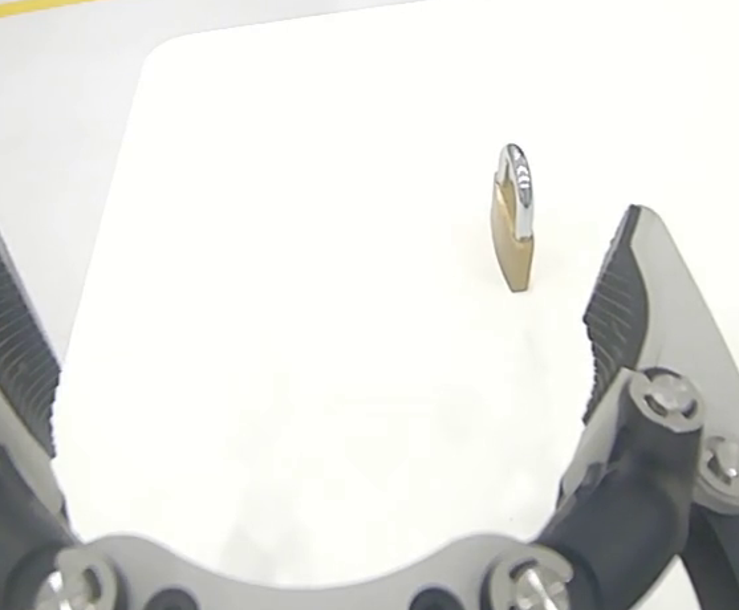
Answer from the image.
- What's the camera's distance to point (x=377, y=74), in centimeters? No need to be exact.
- 38 cm.
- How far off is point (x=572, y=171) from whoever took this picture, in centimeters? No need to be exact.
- 32 cm.
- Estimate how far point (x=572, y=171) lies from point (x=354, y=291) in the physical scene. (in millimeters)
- 128 mm.
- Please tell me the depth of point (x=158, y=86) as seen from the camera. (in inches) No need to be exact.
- 15 in.
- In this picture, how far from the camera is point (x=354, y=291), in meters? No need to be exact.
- 0.30 m.
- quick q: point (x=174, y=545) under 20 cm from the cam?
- No.
